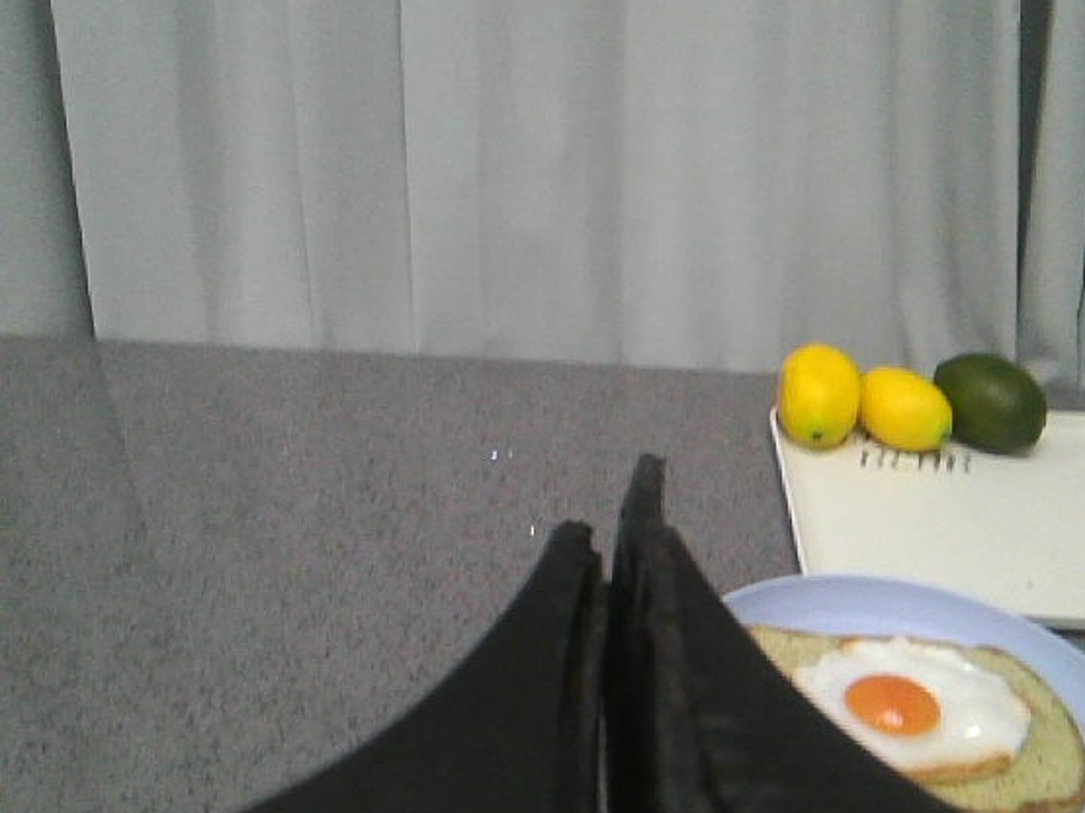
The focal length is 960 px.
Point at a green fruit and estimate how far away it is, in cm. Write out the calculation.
Position in the image: (996, 395)
Endpoints: (978, 355), (1012, 453)
Size in pixels = √((1012 - 978)² + (453 - 355)²) = 104 px
True size ≈ 7.5 cm
Depth = focal length × true size / size in pixels = 960 × 7.5 / 104 = 69.2 cm
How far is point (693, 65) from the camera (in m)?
0.746
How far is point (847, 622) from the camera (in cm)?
50.9
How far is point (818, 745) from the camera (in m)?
0.072
